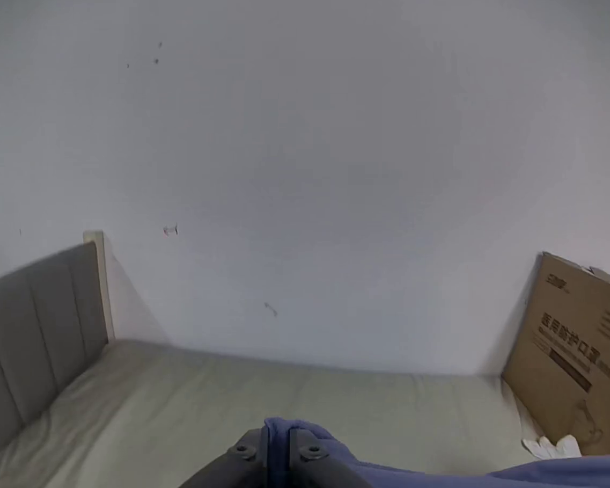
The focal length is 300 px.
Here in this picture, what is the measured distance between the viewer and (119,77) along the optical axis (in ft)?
2.595

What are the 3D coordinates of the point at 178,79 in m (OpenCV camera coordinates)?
(-0.364, -0.520, 0.803)

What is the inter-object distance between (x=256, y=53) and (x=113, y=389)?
40.93 inches

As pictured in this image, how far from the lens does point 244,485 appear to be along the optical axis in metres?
0.062

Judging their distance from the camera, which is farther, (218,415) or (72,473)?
(218,415)

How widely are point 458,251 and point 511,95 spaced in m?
0.564

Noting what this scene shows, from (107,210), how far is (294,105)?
2.224ft

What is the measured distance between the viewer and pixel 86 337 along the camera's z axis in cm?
75.2

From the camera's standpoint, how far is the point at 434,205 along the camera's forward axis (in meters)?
0.871

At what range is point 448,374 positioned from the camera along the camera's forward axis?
3.099 feet

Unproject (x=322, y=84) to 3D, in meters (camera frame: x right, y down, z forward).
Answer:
(0.057, -0.462, 0.811)

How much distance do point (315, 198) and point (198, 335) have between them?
586mm

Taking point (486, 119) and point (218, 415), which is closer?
point (218, 415)

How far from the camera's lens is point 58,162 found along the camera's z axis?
2.740 ft

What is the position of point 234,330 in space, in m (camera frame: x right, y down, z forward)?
(-0.231, 0.279, 0.943)

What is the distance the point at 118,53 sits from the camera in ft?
2.540

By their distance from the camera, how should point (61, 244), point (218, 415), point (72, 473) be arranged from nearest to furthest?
1. point (72, 473)
2. point (218, 415)
3. point (61, 244)

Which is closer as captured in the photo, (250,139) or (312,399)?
(312,399)

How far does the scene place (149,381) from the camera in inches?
28.41

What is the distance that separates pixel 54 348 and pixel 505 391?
1451mm

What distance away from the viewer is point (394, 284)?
0.913 m

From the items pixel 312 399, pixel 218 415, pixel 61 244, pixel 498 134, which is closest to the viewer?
pixel 218 415

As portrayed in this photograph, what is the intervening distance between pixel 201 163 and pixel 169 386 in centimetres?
64.9
